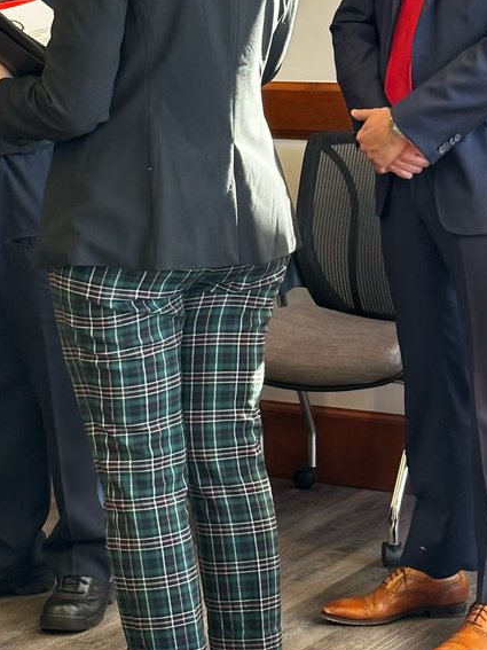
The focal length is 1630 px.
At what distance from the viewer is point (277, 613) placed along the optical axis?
2.53 m

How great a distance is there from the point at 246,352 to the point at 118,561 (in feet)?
1.18

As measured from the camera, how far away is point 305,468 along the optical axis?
4204 millimetres

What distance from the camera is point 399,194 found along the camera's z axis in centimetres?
310

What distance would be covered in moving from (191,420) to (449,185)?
0.80m

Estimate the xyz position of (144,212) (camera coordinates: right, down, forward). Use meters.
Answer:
(-0.14, -0.16, 2.30)

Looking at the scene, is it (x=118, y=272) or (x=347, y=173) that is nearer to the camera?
(x=118, y=272)

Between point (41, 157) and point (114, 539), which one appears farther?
point (41, 157)

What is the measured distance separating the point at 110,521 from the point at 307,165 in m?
1.71

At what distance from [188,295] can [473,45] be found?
0.83 meters

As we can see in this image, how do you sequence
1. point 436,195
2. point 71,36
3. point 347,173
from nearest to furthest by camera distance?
1. point 71,36
2. point 436,195
3. point 347,173

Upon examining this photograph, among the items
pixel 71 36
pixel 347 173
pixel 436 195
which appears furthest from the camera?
pixel 347 173

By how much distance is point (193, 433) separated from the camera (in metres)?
2.45

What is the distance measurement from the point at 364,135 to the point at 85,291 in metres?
0.88

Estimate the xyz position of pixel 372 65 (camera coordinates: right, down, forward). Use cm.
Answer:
(25, -50, 315)

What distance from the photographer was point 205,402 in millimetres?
2442

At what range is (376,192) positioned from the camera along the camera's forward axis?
326 cm

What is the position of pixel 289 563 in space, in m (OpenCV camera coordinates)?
(0.10, 0.52, 3.63)

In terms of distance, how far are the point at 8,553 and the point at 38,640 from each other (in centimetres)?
31

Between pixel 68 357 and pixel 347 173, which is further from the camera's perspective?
pixel 347 173

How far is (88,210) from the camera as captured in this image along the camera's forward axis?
7.57 feet

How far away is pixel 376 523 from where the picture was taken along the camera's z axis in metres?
3.91

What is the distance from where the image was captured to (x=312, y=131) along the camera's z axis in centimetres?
416
